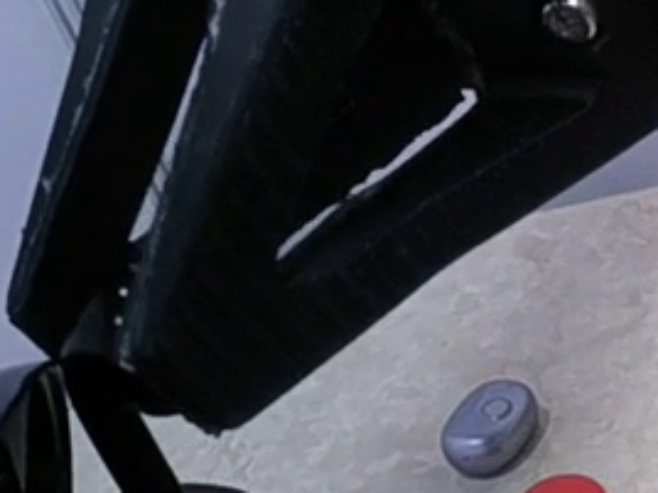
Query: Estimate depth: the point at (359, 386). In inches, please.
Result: Maybe 23.9 in.
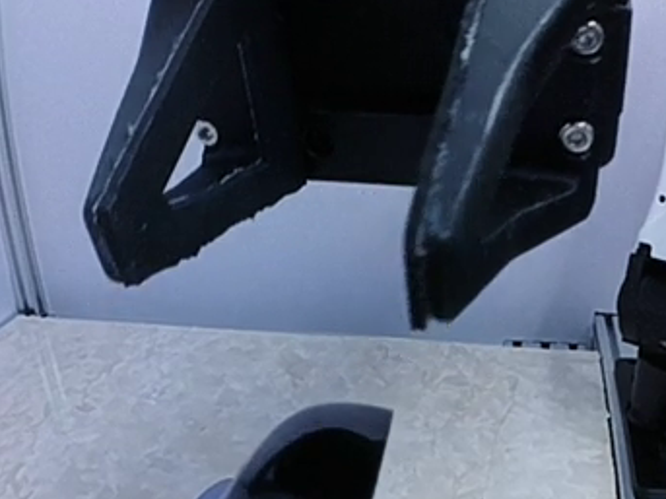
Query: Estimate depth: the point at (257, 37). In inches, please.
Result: Maybe 5.3 in.
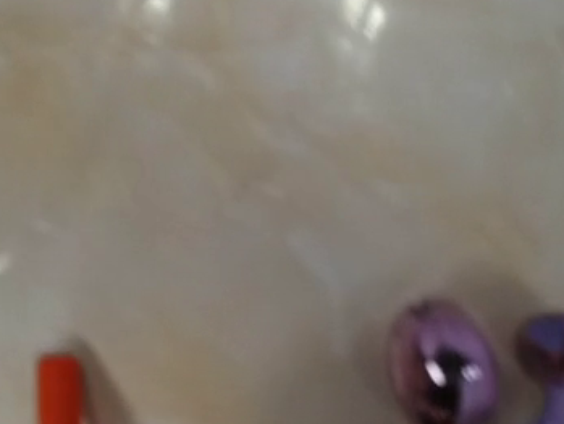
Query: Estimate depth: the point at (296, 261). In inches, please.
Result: Maybe 4.5 in.
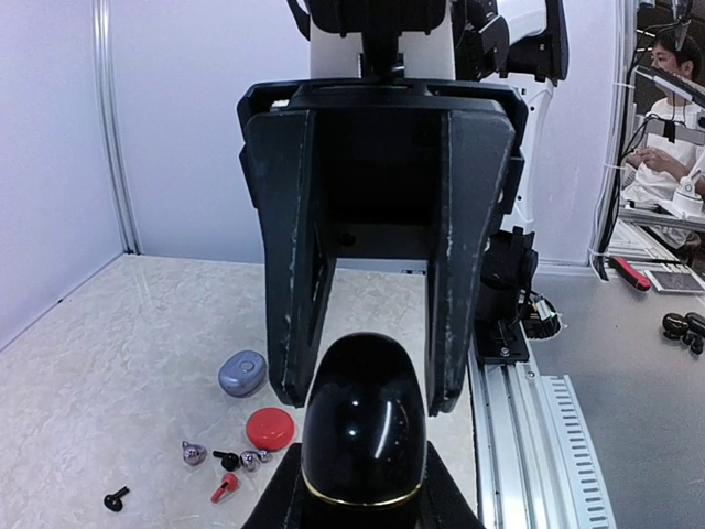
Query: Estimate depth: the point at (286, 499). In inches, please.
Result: Maybe 2.5 in.
